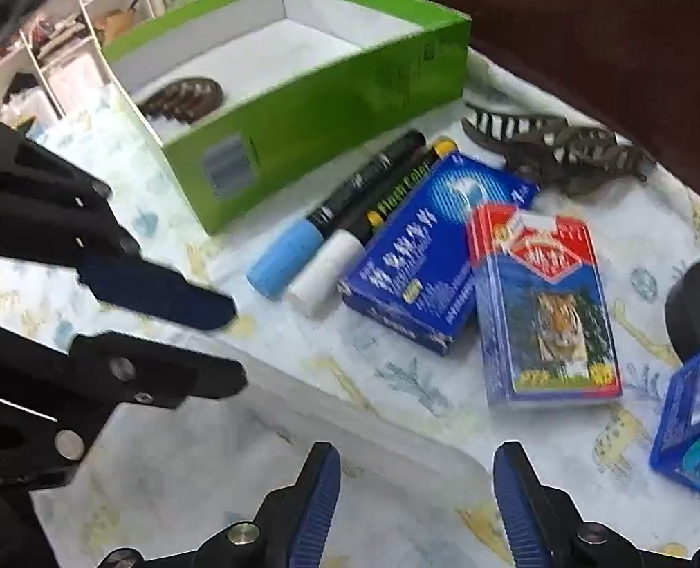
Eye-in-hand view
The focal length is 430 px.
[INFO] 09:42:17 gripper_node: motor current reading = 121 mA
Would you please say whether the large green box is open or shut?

Open

How far apart are the case at (364, 417) and the spot at pixel (638, 198) in real space, point to point, in inches? Tell me briefly.

Close to 8.4 in.

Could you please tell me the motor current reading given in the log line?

121 mA

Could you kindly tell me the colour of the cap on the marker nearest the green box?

The cap on that marker is light blue.

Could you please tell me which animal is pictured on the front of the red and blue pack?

A tiger

